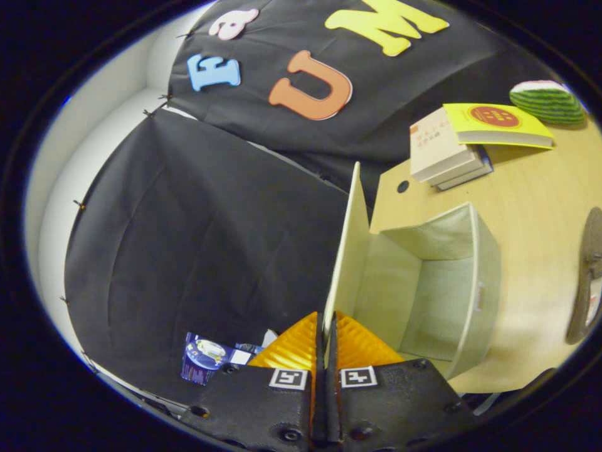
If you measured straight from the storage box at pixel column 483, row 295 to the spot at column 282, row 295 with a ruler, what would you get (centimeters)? 91
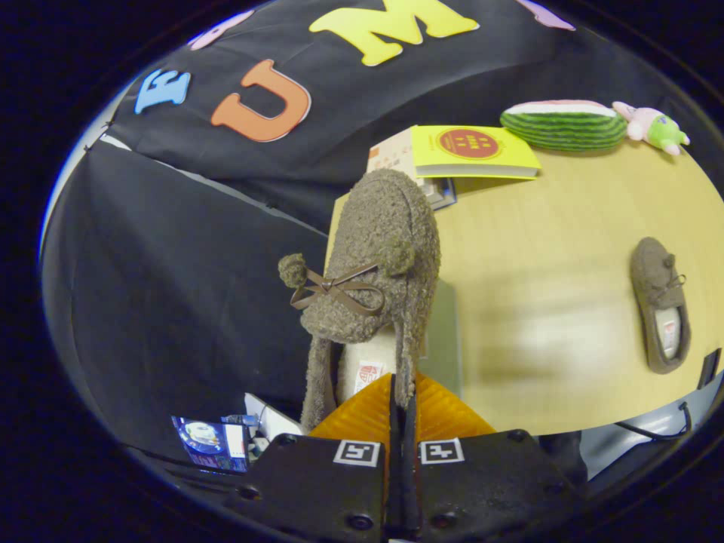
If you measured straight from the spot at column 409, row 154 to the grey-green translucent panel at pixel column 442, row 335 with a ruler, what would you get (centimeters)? 46
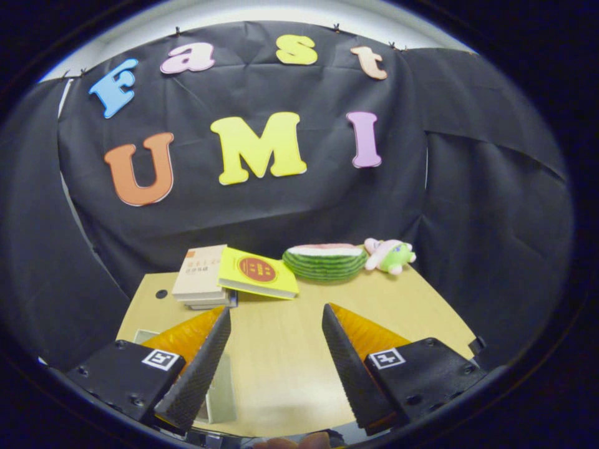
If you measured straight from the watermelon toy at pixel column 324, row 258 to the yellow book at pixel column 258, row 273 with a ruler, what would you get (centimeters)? 22
